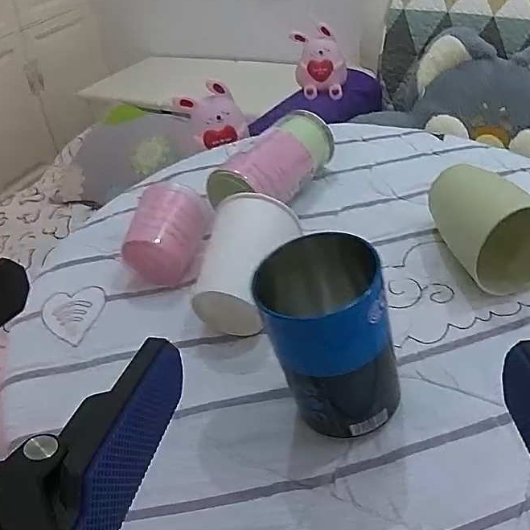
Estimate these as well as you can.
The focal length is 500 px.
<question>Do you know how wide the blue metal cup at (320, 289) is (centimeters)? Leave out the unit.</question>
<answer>5.9</answer>
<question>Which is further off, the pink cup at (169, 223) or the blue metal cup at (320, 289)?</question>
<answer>pink cup</answer>
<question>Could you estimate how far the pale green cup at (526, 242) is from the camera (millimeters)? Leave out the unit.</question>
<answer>384</answer>
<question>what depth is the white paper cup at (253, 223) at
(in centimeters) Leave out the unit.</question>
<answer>36.2</answer>
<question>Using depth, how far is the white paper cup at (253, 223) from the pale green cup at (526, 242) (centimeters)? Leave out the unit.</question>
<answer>21.6</answer>
